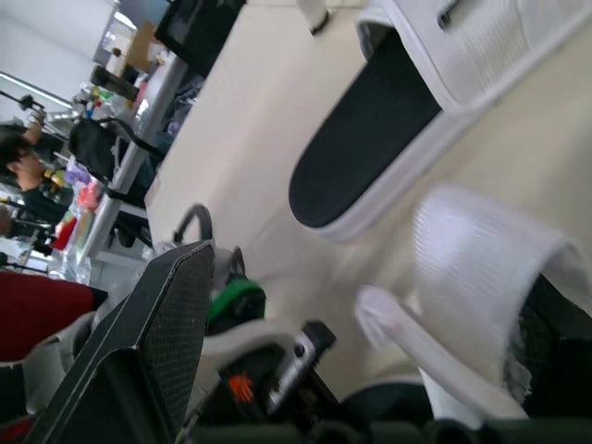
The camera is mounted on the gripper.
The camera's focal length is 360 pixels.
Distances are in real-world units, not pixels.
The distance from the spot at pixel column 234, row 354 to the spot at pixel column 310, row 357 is 4 centimeters.
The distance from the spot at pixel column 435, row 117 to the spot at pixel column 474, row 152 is 3 centimeters.
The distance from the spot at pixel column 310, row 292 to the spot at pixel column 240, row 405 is 11 centimeters.
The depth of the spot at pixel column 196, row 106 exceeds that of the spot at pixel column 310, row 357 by 53 centimeters.
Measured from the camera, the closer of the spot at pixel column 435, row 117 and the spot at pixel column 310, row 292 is the spot at pixel column 435, row 117.
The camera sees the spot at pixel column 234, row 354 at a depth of 16 centimeters.
